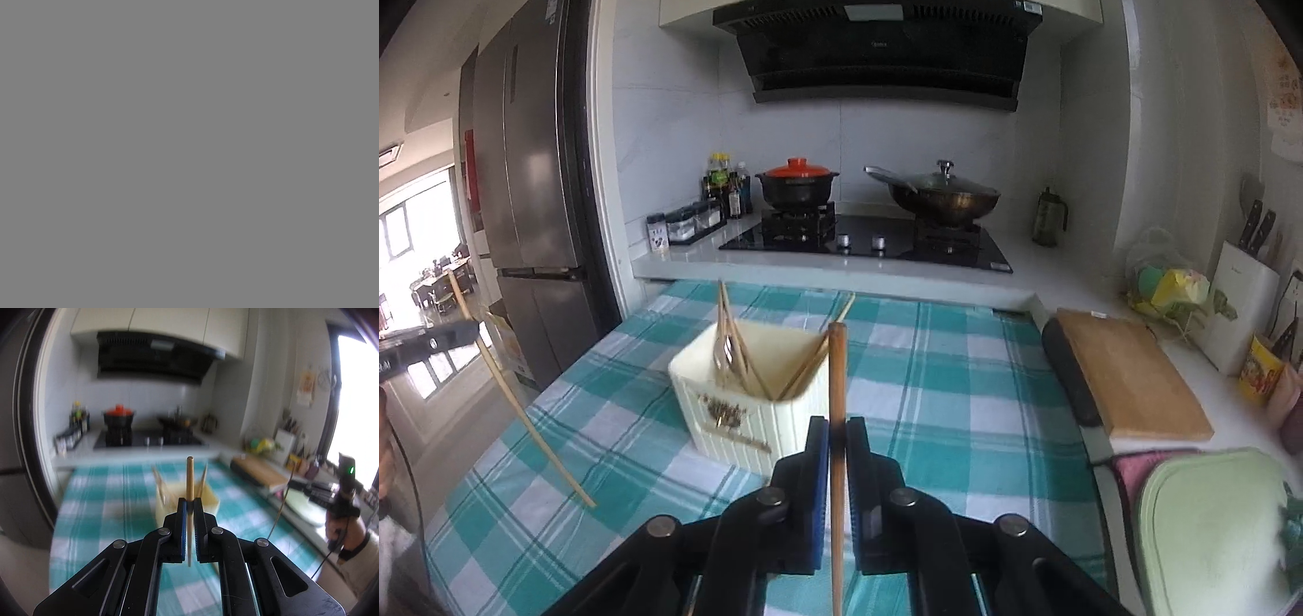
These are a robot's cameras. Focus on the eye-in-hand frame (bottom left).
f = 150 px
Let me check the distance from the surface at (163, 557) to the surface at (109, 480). Around 61 centimetres.
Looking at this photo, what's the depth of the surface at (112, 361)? Approximately 73 centimetres.
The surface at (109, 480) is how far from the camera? The depth is 58 centimetres.
